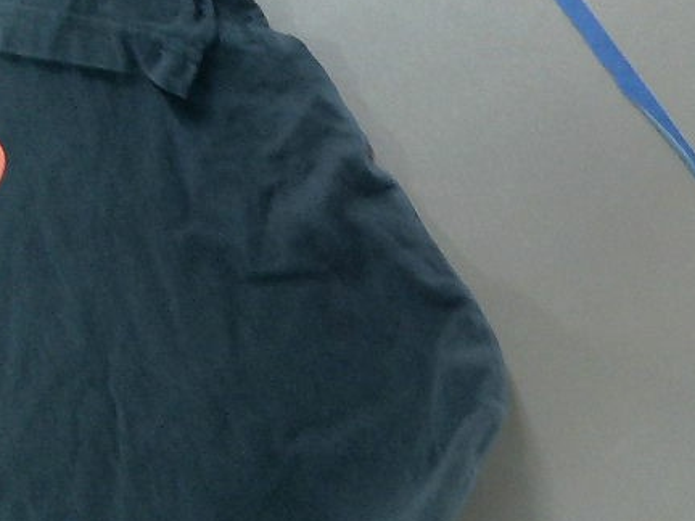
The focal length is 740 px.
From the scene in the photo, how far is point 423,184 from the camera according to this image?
0.35 meters

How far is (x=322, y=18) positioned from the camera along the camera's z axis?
0.37 metres

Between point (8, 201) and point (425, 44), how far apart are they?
0.23 metres

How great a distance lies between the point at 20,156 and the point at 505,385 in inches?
10.82

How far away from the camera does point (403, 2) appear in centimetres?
36.3

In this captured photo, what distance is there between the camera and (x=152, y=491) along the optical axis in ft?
1.18

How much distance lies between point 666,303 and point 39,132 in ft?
1.06

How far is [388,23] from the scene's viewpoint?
364 millimetres

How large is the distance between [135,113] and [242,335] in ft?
0.41

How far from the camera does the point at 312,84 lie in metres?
0.37

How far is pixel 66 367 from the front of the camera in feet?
1.24

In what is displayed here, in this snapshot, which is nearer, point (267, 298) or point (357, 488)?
point (357, 488)

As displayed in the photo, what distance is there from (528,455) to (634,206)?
12.1cm

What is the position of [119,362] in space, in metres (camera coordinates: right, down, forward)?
(-0.113, 0.051, 0.373)

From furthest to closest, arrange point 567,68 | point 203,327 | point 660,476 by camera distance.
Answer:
point 203,327
point 567,68
point 660,476

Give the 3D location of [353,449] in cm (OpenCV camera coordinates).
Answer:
(0.3, 8.8, 34.1)

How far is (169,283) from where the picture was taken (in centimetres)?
37.2

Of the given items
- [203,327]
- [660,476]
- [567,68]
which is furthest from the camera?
[203,327]

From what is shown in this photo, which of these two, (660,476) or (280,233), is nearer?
(660,476)

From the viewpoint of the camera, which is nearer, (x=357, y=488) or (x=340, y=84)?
(x=357, y=488)

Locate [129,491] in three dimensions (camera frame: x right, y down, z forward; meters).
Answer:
(-0.106, 0.113, 0.362)

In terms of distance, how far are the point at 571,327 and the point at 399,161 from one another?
11.1cm

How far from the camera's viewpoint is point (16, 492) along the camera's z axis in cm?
37.5
